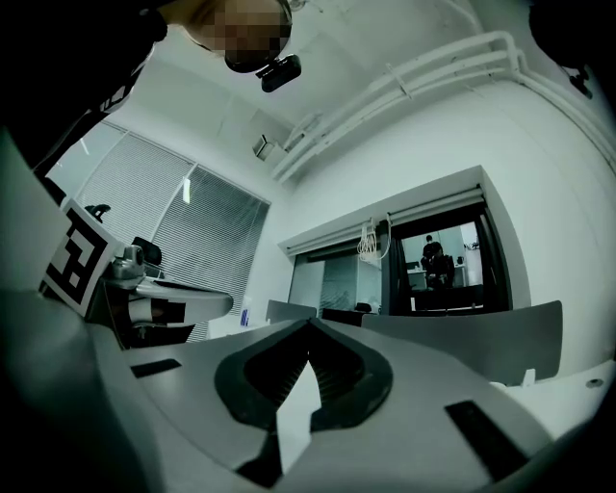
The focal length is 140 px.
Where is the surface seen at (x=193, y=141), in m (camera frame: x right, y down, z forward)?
(-1.536, -1.422, 1.377)

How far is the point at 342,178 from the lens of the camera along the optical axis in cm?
141.7

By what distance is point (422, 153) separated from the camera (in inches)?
30.93

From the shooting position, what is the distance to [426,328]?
1.325ft

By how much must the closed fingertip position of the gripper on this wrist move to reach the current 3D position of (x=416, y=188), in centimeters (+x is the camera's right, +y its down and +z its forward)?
(68.7, -43.2, 66.4)

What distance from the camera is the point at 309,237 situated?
64.78 inches

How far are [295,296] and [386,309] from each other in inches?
51.59

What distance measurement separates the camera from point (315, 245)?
1632 millimetres

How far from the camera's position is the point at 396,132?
1.040 metres

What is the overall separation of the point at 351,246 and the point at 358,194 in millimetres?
634

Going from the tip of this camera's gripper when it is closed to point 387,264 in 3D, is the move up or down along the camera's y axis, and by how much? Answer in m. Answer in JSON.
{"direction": "down", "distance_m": 0.069}

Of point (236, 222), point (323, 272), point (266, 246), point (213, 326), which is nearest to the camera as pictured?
point (213, 326)

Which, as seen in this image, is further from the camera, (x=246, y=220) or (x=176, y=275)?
(x=246, y=220)

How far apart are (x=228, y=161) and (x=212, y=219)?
88.6 cm

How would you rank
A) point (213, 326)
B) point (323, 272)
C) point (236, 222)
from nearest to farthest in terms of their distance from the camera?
point (213, 326) → point (236, 222) → point (323, 272)

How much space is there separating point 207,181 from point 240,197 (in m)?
0.464

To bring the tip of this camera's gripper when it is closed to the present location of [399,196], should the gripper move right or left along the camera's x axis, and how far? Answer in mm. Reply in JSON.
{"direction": "right", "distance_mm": 621}

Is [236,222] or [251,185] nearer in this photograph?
[236,222]

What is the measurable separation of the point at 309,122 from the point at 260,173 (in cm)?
99.7

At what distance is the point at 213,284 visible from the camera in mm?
1378

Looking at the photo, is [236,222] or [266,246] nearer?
[236,222]

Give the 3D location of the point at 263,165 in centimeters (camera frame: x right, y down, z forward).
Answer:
(-71.9, -129.0, 204.6)

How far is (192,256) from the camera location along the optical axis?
4.237ft

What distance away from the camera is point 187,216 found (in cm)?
130.4

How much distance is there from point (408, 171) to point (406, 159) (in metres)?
0.144

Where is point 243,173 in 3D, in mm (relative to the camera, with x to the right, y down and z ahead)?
(-916, -1038, 1821)

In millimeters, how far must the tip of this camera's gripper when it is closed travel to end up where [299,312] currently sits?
1007
